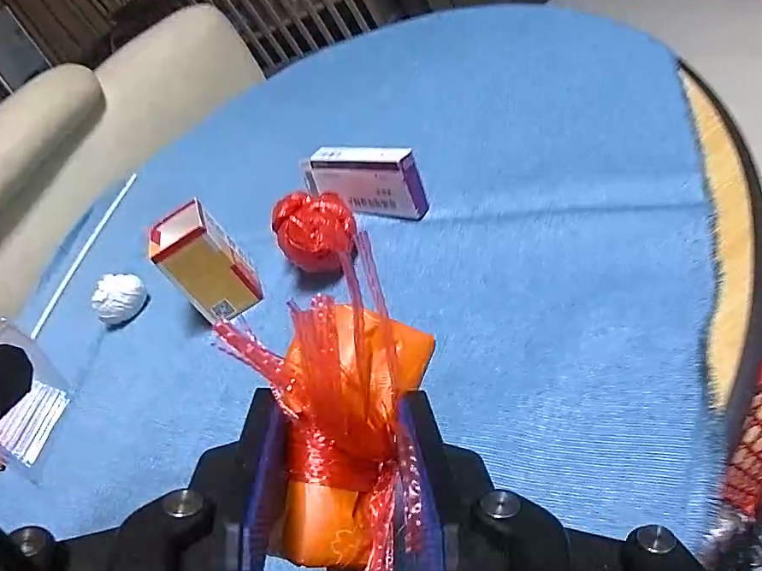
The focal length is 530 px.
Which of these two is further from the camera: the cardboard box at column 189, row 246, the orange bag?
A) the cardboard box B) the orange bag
A
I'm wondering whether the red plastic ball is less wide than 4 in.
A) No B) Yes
B
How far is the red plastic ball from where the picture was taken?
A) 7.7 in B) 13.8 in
B
